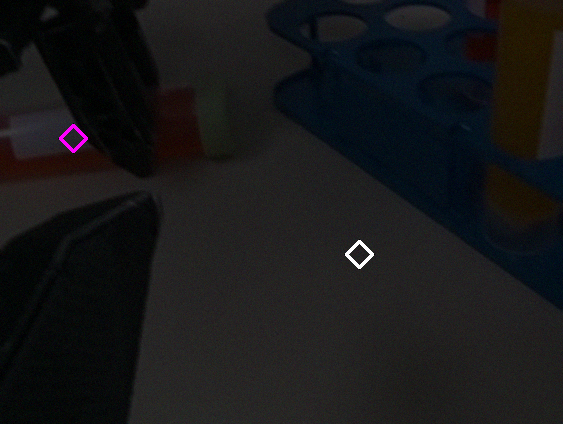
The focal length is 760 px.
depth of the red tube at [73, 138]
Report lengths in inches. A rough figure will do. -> 12
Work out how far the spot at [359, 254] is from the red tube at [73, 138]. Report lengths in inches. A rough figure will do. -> 5
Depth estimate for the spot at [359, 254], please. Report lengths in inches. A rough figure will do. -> 10
